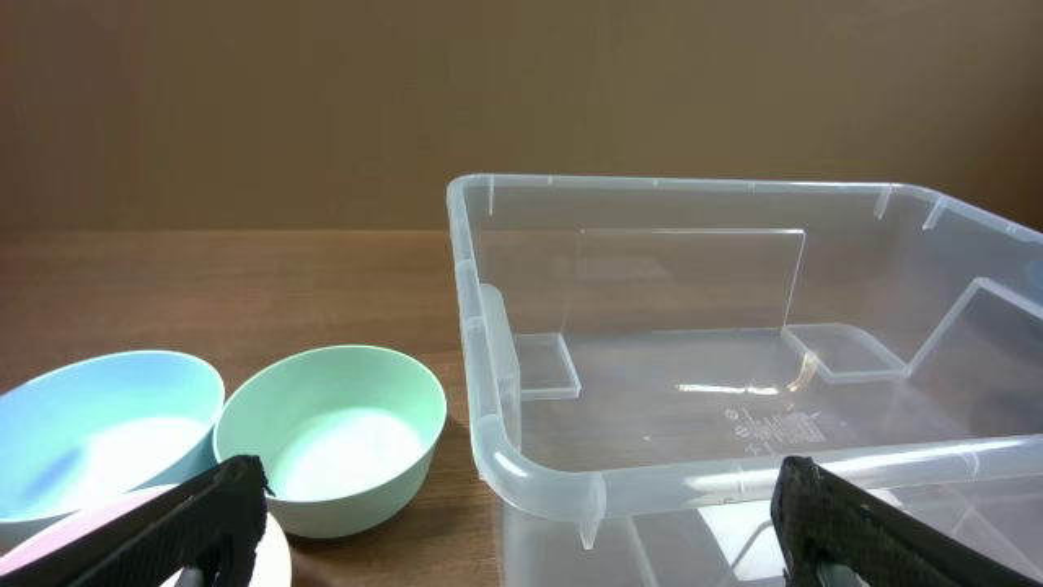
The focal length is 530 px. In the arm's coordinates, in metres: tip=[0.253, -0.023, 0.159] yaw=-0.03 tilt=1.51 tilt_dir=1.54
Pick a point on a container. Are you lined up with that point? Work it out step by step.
Container: pixel (719, 326)
Spot straight below the gripper: below the picture
Error right in the picture ≈ 0.174 m
Error up in the picture ≈ 0.305 m
Picture right, in the arm's axes = (cos(yaw), sin(yaw)) = (cos(-0.03), sin(-0.03)) = (1.000, -0.030)
Picture up, in the arm's axes = (-sin(yaw), cos(yaw)) = (0.030, 1.000)
Move = error right × picture right + error up × picture up = 0.174 × (1.000, -0.030) + 0.305 × (0.030, 1.000) = (0.183, 0.300) m
Target = tip + move = (0.253, -0.023) + (0.183, 0.300) = (0.436, 0.277) m
Distance to move = √(0.183² + 0.300²) = 0.351 m
Lined up (within 0.02 m)? 0.351 ≥ 0.02, so no
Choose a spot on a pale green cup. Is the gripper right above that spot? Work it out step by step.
Pale green cup: pixel (334, 414)
Spot straight below the gripper: below the picture
Error right in the picture ≈ -0.110 m
Error up in the picture ≈ 0.190 m
Picture right, in the arm's axes = (cos(yaw), sin(yaw)) = (cos(-0.03), sin(-0.03)) = (1.000, -0.030)
Picture up, in the arm's axes = (-sin(yaw), cos(yaw)) = (0.030, 1.000)
Move = error right × picture right + error up × picture up = -0.110 × (1.000, -0.030) + 0.190 × (0.030, 1.000) = (-0.104, 0.193) m
Target = tip + move = (0.253, -0.023) + (-0.104, 0.193) = (0.149, 0.170) m
Distance to move = √((-0.104)² + 0.193²) = 0.219 m
Lined up (within 0.02 m)? 0.219 ≥ 0.02, so no
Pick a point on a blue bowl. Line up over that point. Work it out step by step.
Blue bowl: pixel (106, 423)
Spot straight below the gripper: below the picture
Error right in the picture ≈ -0.239 m
Error up in the picture ≈ 0.168 m
Picture right, in the arm's axes = (cos(yaw), sin(yaw)) = (cos(-0.03), sin(-0.03)) = (1.000, -0.030)
Picture up, in the arm's axes = (-sin(yaw), cos(yaw)) = (0.030, 1.000)
Move = error right × picture right + error up × picture up = -0.239 × (1.000, -0.030) + 0.168 × (0.030, 1.000) = (-0.234, 0.175) m
Target = tip + move = (0.253, -0.023) + (-0.234, 0.175) = (0.019, 0.152) m
Distance to move = √((-0.234)² + 0.175²) = 0.292 m
Lined up before moving (within 0.02 m)? 0.292 ≥ 0.02, so no
